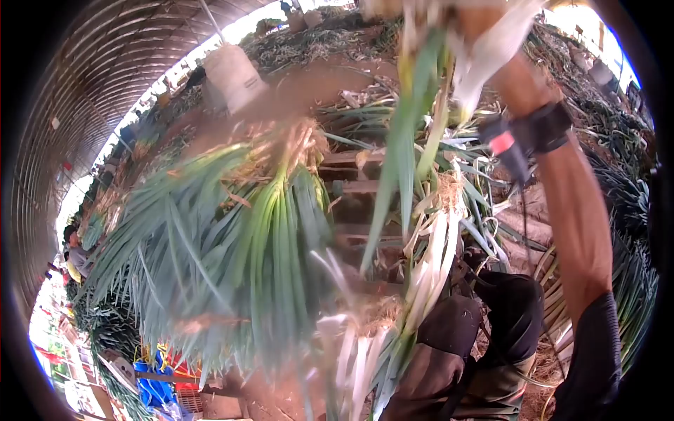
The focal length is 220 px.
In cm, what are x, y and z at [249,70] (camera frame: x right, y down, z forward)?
(-93.1, -157.2, 174.8)

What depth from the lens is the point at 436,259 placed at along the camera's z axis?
0.48m

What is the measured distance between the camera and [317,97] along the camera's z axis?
1.56 meters

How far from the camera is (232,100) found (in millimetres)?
1854

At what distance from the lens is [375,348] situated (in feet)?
1.32

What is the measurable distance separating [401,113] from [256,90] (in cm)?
223.5

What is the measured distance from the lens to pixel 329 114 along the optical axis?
1386mm

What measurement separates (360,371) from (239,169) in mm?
607

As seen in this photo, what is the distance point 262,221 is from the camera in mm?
485

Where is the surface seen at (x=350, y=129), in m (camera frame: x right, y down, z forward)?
(0.083, -0.546, 1.239)

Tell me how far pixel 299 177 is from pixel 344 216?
0.39m

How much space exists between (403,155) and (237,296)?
445 mm

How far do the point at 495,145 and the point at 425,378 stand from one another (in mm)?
436

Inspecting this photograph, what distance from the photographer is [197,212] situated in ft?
1.39

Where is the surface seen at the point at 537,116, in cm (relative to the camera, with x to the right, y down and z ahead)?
(16.5, -8.5, 10.2)

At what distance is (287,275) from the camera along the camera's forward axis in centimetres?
50.9

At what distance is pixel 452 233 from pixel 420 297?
0.18 metres

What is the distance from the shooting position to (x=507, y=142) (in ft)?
0.48
